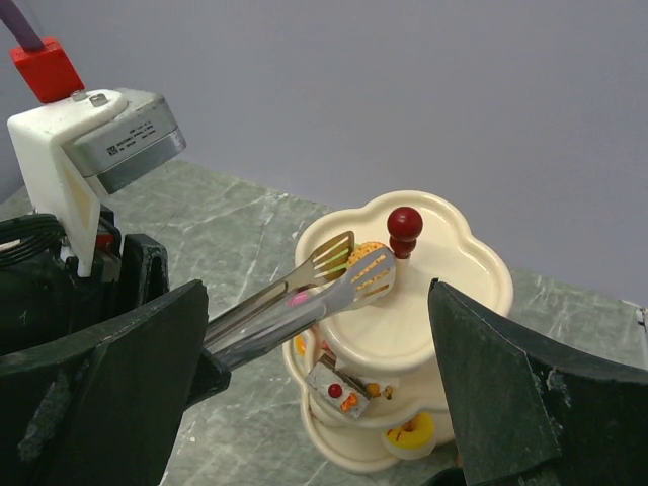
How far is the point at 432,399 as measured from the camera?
403 millimetres

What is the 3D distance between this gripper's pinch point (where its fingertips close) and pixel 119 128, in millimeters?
97

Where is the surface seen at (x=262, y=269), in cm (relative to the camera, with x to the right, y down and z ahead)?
(-11.4, 4.8, 66.1)

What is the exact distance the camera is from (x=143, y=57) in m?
0.68

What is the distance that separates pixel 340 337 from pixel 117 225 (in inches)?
21.16

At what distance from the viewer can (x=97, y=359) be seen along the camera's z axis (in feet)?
0.26

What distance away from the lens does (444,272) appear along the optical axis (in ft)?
1.23

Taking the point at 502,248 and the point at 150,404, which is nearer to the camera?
the point at 150,404

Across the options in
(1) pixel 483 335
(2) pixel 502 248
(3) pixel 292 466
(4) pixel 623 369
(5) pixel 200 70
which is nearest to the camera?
(4) pixel 623 369

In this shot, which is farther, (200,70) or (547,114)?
(200,70)

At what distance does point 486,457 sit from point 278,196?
2.308 ft

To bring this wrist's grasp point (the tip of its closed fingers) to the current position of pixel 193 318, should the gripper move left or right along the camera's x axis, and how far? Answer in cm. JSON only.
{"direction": "left", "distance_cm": 4.1}

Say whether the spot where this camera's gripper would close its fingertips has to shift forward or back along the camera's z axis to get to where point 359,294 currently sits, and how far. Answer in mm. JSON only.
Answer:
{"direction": "forward", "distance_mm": 184}

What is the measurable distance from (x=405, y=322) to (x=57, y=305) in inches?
10.24

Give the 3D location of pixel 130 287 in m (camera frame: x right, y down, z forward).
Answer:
(-0.088, 0.020, 0.173)

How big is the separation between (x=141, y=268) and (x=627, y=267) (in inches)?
28.93

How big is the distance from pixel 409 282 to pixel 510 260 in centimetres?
42.6

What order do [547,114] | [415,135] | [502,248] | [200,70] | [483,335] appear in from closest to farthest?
[483,335] < [547,114] < [415,135] < [200,70] < [502,248]

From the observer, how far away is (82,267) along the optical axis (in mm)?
160

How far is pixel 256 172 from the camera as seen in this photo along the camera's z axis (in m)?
0.78

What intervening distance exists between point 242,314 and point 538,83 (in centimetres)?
46.2

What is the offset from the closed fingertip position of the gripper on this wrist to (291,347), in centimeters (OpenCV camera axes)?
(-5.2, 13.3, 41.5)

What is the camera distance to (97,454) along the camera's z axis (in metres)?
0.08

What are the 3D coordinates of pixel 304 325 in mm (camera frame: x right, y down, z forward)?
(-20, 61, 288)

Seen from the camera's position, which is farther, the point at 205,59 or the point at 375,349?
the point at 205,59

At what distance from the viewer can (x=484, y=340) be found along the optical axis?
0.310 ft

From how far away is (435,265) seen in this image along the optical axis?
1.242 ft
